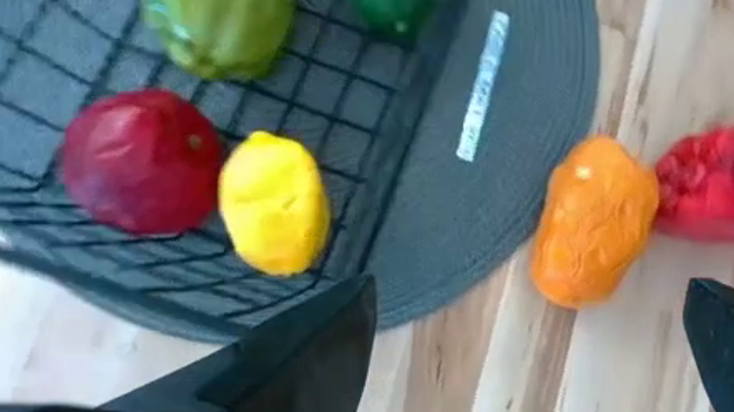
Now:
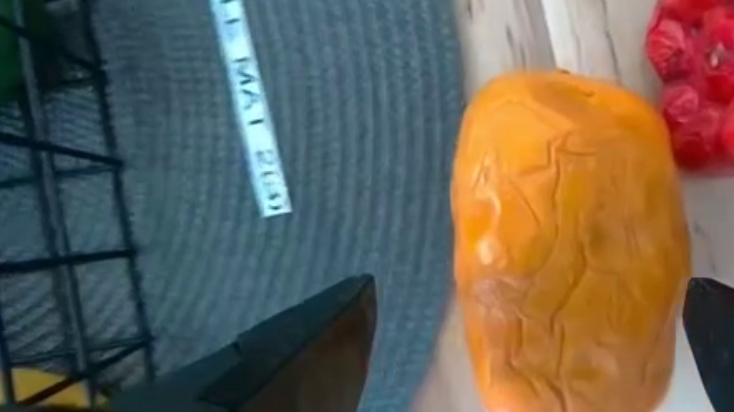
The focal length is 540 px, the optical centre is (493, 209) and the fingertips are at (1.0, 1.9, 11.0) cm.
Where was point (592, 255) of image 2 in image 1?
[617, 213]
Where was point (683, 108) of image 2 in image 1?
[663, 192]
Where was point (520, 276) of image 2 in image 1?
[587, 208]
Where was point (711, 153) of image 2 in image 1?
[670, 213]
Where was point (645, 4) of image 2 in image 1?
[663, 144]
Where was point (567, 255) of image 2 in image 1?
[608, 209]
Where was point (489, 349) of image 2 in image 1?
[561, 232]
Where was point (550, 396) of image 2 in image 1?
[575, 260]
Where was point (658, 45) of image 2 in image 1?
[663, 165]
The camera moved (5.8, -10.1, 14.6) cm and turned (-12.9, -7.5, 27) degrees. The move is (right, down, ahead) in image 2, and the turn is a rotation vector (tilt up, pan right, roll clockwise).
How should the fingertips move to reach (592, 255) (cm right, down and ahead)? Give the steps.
Match in image 1: (617, 213)
Lens distortion: small
Without the rotation = (617, 213) rotated by (12.9, 7.5, -27) degrees = (655, 12)
Disparity in y = 12 - 255 = -243 px
Pixels from centre = 12 - 209 = -197 px
Depth = (focal length * move down - pixels from centre * move ahead) / disparity = (540 * (-10.1) - (-197) * 14.6) / (-243) = (-5454 - (-2876.2)) / (-243) = -2577.8 / (-243) = 10.6 cm
Right of the camera = (x - centre x) * depth / focal length = (592 - 493) * 10.6 / 540 = 1.9 cm
Down from the camera = (y - centre y) * depth / focal length = (255 - 209) * 10.6 / 540 = 0.9 cm
Offset = (right, down, depth) - fingertips = (1.9, 0.9, 10.6) - (1.0, 1.9, 11.0) = (0.9, -1.0, -0.4) cm
Between the fingers? maybe
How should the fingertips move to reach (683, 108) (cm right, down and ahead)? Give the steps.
Match in image 1: (663, 192)
Lens distortion: small
Without the rotation = (663, 192) rotated by (12.9, 7.5, -27) degrees = (694, -35)
Disparity in y = -35 - 108 = -143 px
Pixels from centre = -35 - 209 = -244 px
Depth = (focal length * move down - pixels from centre * move ahead) / disparity = (540 * (-10.1) - (-244) * 14.6) / (-143) = (-5454 - (-3562.4)) / (-143) = -1891.6 / (-143) = 13.2 cm
Right of the camera = (x - centre x) * depth / focal length = (683 - 493) * 13.2 / 540 = 4.6 cm
Down from the camera = (y - centre y) * depth / focal length = (108 - 209) * 13.2 / 540 = -2.5 cm
Offset = (right, down, depth) - fingertips = (4.6, -2.5, 13.2) - (1.0, 1.9, 11.0) = (3.6, -4.4, 2.2) cm
Between the fingers? no
